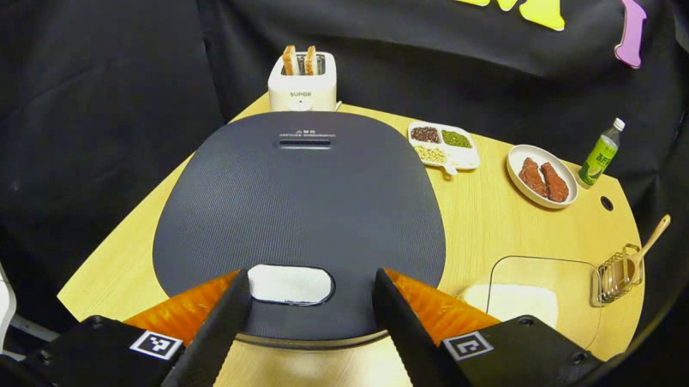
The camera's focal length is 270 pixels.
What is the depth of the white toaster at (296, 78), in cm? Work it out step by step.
True size ≈ 11.0 cm
Edge pixels: (268, 79), (336, 78)
Size in pixels = √((336 - 268)² + (79 - 78)²) = 68 px
Distance from the camera = focal length × true size / size in pixels = 270 × 11.0 / 68 = 43.7 cm
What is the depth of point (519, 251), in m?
0.303
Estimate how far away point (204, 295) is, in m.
0.111
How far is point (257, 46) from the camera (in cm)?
71.7
